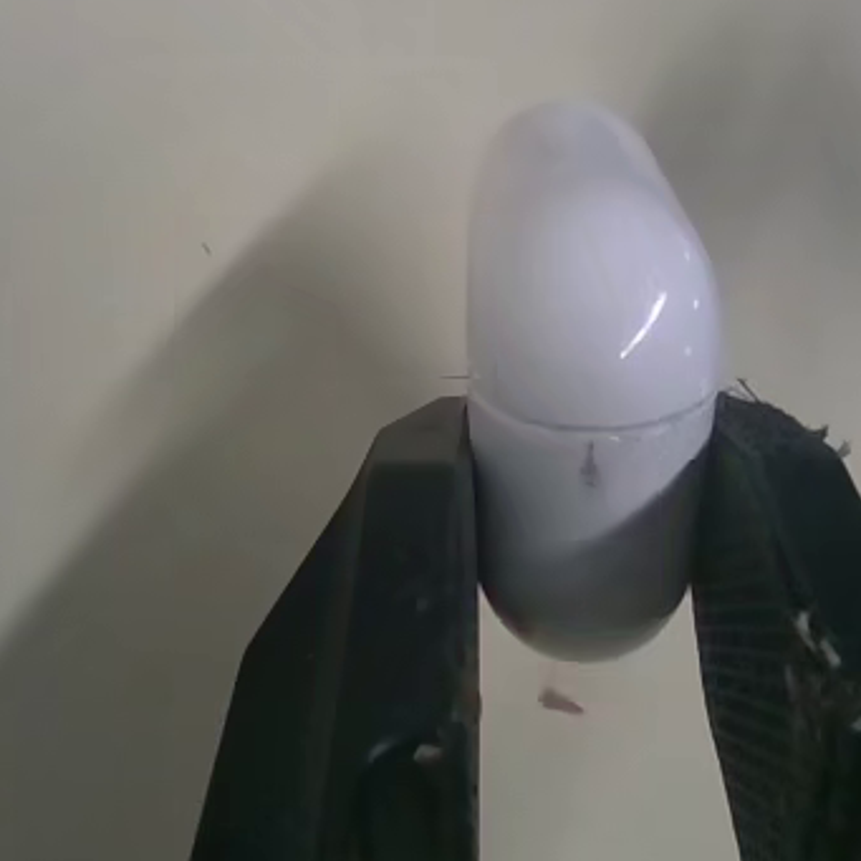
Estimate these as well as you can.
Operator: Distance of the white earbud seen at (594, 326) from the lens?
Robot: 7.2 cm
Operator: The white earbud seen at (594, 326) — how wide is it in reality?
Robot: 1.9 cm
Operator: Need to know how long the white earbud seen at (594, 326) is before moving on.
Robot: 4.7 cm
